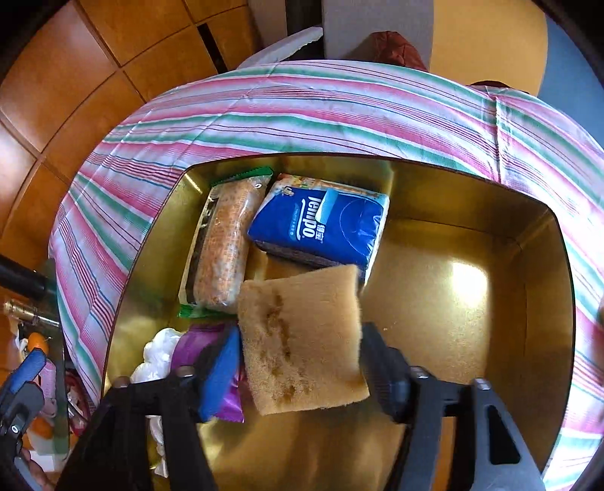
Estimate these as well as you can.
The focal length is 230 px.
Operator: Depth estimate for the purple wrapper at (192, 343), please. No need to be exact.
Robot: 0.12 metres
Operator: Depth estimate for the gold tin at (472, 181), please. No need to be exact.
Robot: 0.10 metres
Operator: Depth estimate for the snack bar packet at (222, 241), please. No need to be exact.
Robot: 0.14 metres
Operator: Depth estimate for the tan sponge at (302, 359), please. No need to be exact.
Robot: 0.10 metres
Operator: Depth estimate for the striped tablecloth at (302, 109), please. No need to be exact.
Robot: 0.23 metres
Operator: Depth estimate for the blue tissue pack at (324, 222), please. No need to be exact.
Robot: 0.12 metres
